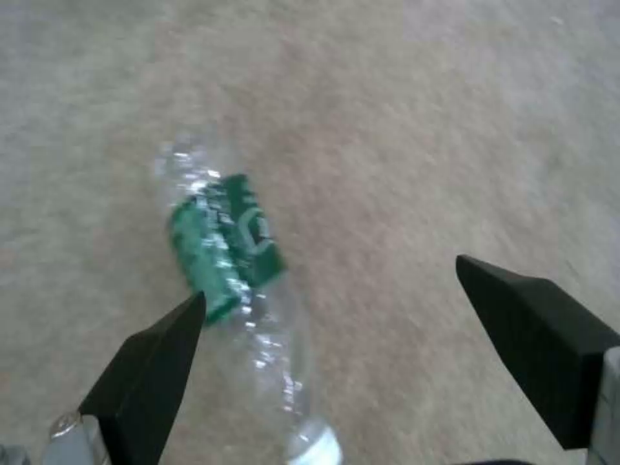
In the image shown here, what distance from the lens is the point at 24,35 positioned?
0.815 feet

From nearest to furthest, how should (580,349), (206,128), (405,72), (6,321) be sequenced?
(580,349) < (6,321) < (206,128) < (405,72)

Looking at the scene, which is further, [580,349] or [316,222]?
[316,222]

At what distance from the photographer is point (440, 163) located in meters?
0.311

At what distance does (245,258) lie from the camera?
17.3cm

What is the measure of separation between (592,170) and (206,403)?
445 millimetres

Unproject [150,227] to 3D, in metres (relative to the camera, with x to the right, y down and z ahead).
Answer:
(-0.113, -0.001, 0.224)

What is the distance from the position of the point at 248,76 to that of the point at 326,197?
0.111m

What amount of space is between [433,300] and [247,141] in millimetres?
183

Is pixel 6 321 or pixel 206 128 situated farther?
pixel 206 128

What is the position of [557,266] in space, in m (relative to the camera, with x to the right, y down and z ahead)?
(0.238, 0.027, 0.304)

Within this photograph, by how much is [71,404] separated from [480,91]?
1.392ft

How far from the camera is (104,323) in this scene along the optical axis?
0.650 feet

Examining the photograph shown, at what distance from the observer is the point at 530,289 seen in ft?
0.308

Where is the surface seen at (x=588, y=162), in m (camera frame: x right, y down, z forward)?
(0.323, -0.058, 0.368)

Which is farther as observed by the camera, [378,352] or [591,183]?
[591,183]

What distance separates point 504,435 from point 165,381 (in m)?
0.252

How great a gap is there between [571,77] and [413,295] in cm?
36.1

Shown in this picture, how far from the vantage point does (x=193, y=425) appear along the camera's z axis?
193 mm

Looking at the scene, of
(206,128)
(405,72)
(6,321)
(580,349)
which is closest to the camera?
(580,349)

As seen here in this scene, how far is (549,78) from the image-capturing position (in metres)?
0.404

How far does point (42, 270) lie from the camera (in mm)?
199

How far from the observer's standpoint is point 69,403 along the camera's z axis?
18.1 centimetres
